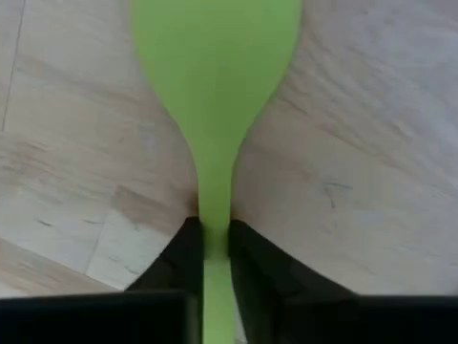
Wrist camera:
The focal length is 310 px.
Tell me the end-effector-frame translation to the green spoon seen at (x=216, y=44). Roughly is fine.
left 0cm, then up 6cm, then back 2cm

